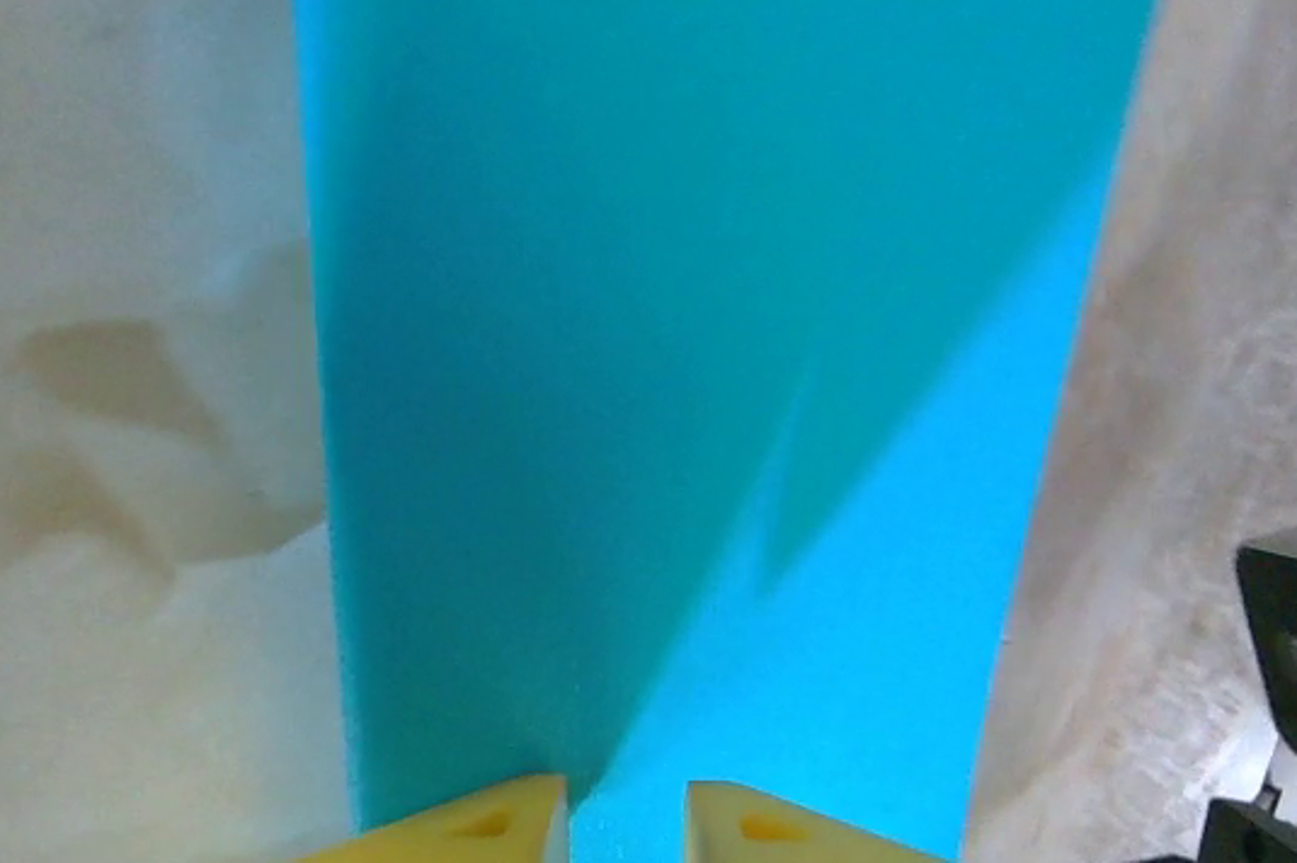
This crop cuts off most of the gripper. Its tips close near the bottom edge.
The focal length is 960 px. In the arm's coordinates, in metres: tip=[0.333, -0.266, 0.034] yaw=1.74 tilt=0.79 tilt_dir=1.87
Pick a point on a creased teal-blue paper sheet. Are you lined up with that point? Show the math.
Creased teal-blue paper sheet: pixel (709, 185)
Where the gripper would land if it went straight down: (580, 794)
Error right in the picture ≈ 0.018 m
Error up in the picture ≈ 0.060 m
Picture right, in the arm's axes = (cos(yaw), sin(yaw)) = (cos(1.74), sin(1.74)) = (-0.168, 0.986)
Picture up, in the arm's axes = (-sin(yaw), cos(yaw)) = (-0.986, -0.168)
Move = error right * picture right + error up * picture up = 0.018 * (-0.168, 0.986) + 0.060 * (-0.986, -0.168) = (-0.062, 0.008) m
Goal = tip + move = (0.333, -0.266) + (-0.062, 0.008) = (0.271, -0.258) m
Distance to move = sqrt((-0.062)^2 + 0.008^2) = 0.063 m
Lined up (within 0.02 m)? 0.063 >= 0.02, so no
